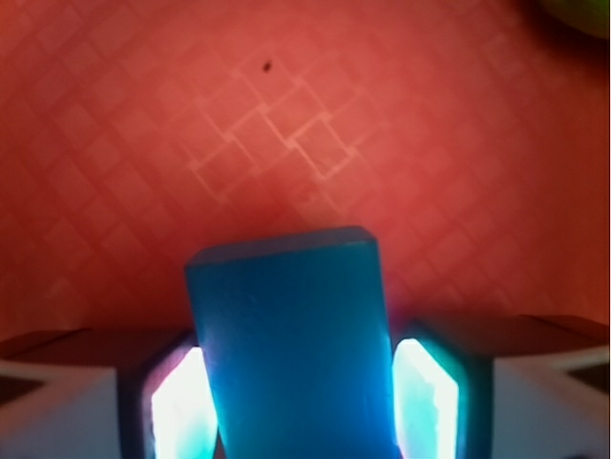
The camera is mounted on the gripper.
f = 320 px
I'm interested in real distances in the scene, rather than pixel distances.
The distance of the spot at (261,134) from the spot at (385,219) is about three centimetres.
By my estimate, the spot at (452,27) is seven centimetres from the camera.
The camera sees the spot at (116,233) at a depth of seven centimetres.
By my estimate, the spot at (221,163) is seven centimetres from the camera.
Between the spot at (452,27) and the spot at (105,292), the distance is ten centimetres.
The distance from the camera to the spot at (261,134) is seven centimetres.
